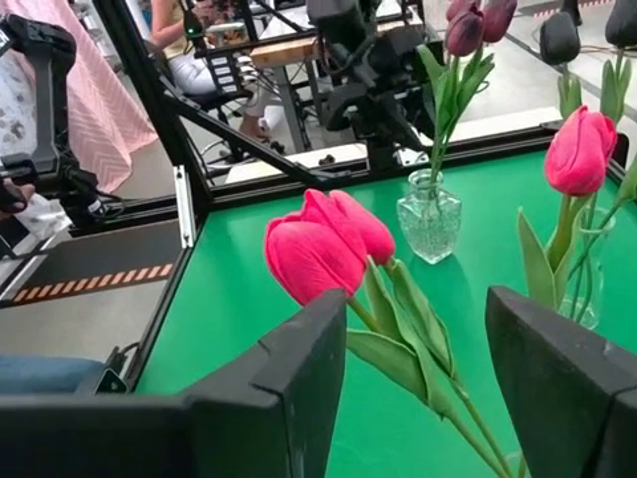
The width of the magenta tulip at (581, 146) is 30 mm.
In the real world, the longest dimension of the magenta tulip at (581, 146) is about 45 mm.
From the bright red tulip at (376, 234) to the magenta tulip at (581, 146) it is 116 mm.
